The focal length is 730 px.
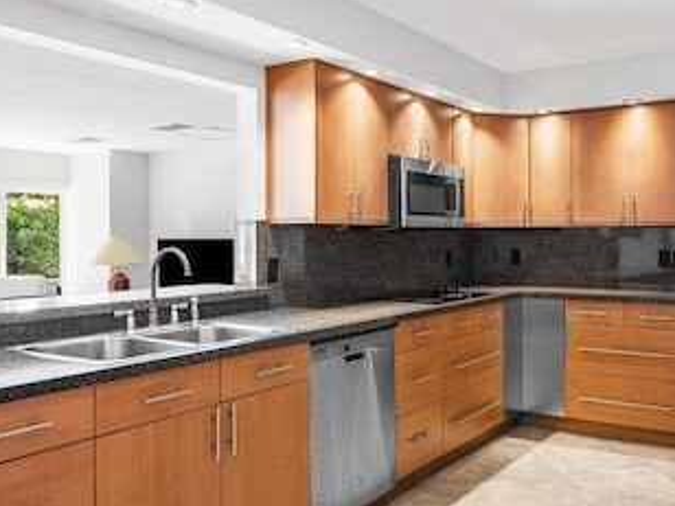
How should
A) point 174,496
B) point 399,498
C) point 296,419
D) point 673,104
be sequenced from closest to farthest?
point 174,496 → point 296,419 → point 399,498 → point 673,104

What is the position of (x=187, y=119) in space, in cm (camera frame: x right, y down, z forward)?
(-138, -126, 697)

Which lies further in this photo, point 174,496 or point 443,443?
point 443,443

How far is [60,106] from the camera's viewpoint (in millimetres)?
6302

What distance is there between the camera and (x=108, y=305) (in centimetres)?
300

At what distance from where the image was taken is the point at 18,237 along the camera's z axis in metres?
9.54

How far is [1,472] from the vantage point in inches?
76.7

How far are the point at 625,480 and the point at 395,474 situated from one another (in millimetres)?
1220

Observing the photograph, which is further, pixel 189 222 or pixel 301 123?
pixel 189 222

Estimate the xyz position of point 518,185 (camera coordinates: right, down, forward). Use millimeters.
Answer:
(1276, -478, 4991)

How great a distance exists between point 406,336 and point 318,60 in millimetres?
1431

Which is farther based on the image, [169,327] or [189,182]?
[189,182]

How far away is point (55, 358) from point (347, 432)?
130 centimetres

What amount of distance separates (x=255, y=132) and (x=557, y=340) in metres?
2.29

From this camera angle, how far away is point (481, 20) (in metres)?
3.83

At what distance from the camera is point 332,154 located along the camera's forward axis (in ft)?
12.1

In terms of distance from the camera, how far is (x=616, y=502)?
3.35m

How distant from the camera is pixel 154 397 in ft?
7.61

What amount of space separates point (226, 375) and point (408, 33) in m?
2.25

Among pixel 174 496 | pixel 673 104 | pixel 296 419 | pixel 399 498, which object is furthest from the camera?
pixel 673 104

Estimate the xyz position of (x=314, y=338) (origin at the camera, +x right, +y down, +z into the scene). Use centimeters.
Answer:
(-8, 35, 298)

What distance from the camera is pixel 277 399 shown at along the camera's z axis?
2.79 metres

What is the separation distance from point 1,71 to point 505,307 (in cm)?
368
